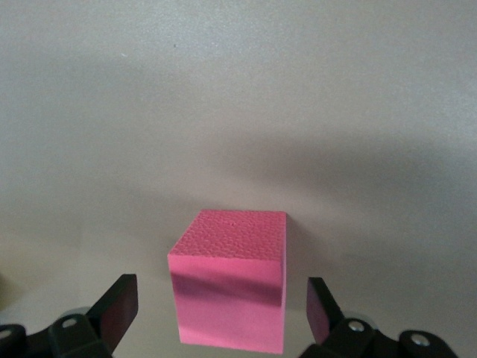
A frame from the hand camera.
> Q: in the tool frame, how should the end effector translate to align with the magenta foam cube?
A: right: 4 mm, down: 21 mm B: right: 4 mm, up: 21 mm
B: right: 4 mm, up: 21 mm
> Give the depth of the magenta foam cube relative to the camera.
A: 149 mm B: 34 mm C: 311 mm D: 71 mm
A: 149 mm
